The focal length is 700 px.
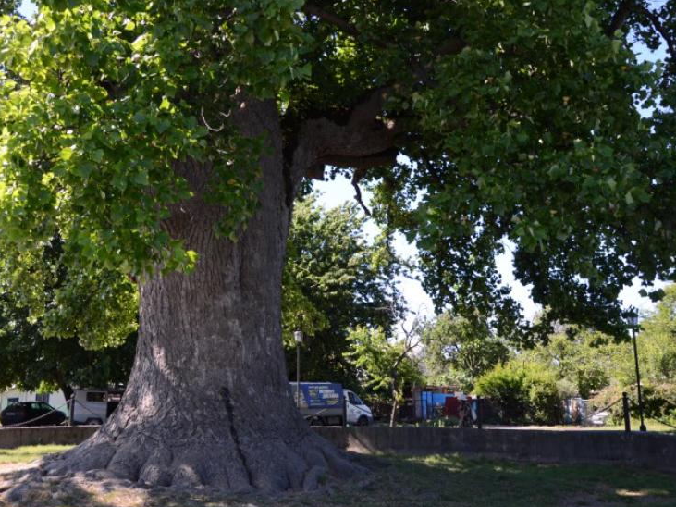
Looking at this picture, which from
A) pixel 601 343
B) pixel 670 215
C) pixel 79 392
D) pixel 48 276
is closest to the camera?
pixel 670 215

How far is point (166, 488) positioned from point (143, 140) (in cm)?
393

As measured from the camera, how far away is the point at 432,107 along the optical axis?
30.1 ft

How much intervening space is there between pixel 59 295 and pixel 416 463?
9.17 meters

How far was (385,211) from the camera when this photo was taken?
18569 mm

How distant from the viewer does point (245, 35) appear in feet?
24.0

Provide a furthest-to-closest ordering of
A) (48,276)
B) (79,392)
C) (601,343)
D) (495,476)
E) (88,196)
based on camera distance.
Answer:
(79,392), (48,276), (601,343), (495,476), (88,196)

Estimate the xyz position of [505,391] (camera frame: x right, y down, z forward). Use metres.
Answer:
(8.47, 7.02, 36.33)

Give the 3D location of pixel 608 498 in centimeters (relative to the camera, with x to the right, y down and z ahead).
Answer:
(368, 333, 983)

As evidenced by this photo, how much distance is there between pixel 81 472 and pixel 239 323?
269cm

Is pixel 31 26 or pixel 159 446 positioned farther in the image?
pixel 159 446

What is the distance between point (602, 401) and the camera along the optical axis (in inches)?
1285

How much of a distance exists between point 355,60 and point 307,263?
23959 millimetres

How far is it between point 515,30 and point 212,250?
4.80m

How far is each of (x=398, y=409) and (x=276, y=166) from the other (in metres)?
28.9

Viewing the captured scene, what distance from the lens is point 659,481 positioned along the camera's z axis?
11373 millimetres

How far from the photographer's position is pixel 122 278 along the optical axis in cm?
1549

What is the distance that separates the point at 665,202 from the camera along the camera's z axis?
8.23m

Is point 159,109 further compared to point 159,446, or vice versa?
point 159,446

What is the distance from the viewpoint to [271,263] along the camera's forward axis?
10164 mm

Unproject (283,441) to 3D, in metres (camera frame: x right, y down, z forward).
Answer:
(-0.72, 2.47, 9.23)

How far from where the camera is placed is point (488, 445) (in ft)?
50.8

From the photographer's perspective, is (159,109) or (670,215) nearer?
(159,109)
